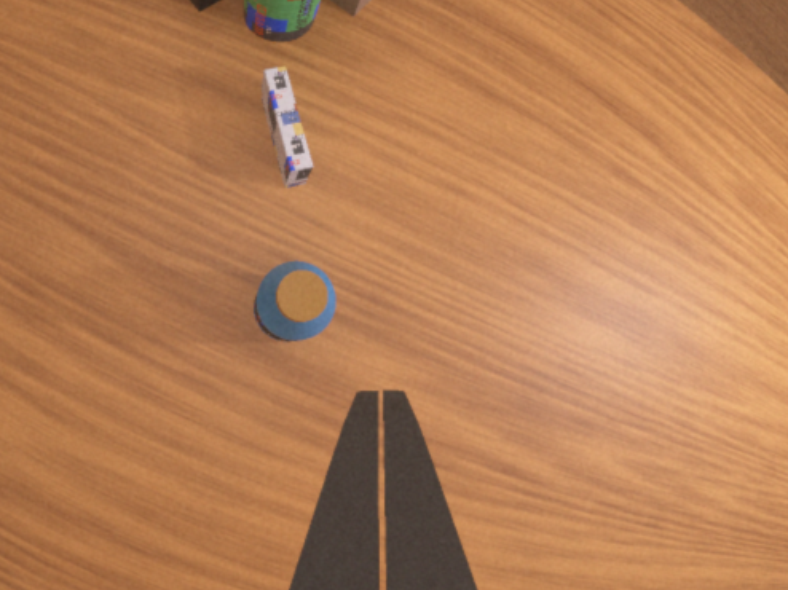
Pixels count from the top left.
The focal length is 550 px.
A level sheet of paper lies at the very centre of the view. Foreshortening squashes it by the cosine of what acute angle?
17°
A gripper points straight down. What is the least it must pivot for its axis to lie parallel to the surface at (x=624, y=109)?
90°
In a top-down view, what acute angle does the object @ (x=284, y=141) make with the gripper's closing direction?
73°
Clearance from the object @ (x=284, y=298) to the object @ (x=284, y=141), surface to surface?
0.070 m
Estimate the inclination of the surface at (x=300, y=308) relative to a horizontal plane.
0°
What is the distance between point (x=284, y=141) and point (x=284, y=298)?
0.136 m
